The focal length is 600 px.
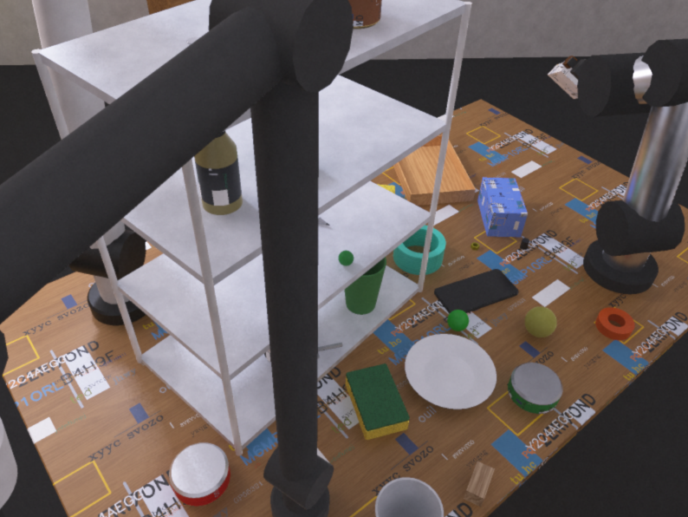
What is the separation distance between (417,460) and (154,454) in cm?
40.4

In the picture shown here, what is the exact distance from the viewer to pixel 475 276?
1208 millimetres

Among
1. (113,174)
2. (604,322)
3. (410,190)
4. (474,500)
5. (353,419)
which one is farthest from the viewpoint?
(410,190)

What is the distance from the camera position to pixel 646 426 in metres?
1.757

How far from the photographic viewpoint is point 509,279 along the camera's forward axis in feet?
3.950

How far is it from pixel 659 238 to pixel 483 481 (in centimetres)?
58.6

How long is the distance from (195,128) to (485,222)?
1.075 m

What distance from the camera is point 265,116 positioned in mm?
407

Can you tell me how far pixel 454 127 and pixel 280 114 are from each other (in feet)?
4.314

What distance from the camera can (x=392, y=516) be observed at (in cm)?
83.9

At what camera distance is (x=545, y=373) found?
100.4cm

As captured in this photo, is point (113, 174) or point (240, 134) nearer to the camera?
point (113, 174)

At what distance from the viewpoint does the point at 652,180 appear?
1.065 metres

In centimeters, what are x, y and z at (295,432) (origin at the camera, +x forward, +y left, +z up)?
(67.7, 5.6, -19.7)

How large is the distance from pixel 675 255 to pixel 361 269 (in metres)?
0.767

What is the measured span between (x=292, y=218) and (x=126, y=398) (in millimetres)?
665

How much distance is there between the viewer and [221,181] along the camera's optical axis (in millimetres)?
713

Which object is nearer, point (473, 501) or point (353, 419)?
point (473, 501)

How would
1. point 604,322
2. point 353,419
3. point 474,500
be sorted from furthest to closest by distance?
point 604,322
point 353,419
point 474,500

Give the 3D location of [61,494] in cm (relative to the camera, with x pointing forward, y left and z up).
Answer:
(86.6, 41.0, -34.2)

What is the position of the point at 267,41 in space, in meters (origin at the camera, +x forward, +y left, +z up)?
(0.353, 0.045, 0.129)

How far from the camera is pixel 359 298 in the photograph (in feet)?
3.549

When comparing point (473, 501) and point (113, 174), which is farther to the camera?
point (473, 501)
